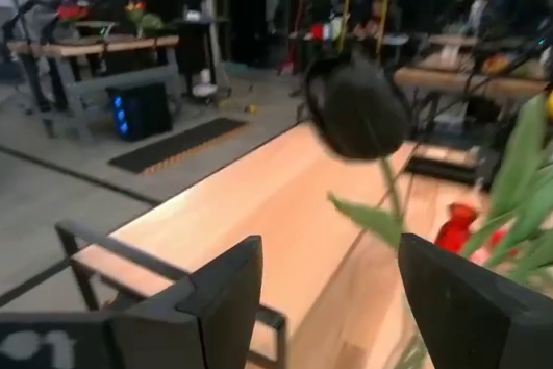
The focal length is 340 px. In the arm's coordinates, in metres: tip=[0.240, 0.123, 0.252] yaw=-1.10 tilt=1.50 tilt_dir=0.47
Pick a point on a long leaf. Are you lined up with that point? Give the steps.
Long leaf: at (522, 162)
Where the gripper would land, going straight down: below the picture
Offset right in the picture ≈ 0.134 m
Offset up in the picture ≈ 0.117 m
Picture right, in the arm's axes = (cos(yaw), sin(yaw)) = (cos(-1.10), sin(-1.10)) = (0.454, -0.891)
Picture up, in the arm's axes = (-sin(yaw), cos(yaw)) = (0.891, 0.454)
Move = offset right × picture right + offset up × picture up = 0.134 × (0.454, -0.891) + 0.117 × (0.891, 0.454) = (0.165, -0.066) m
Goal = tip + move = (0.240, 0.123) + (0.165, -0.066) = (0.405, 0.057) m
Length of the move = √(0.165² + (-0.066)²) = 0.178 m
Lined up (within 0.02 m)? 0.178 ≥ 0.02, so no
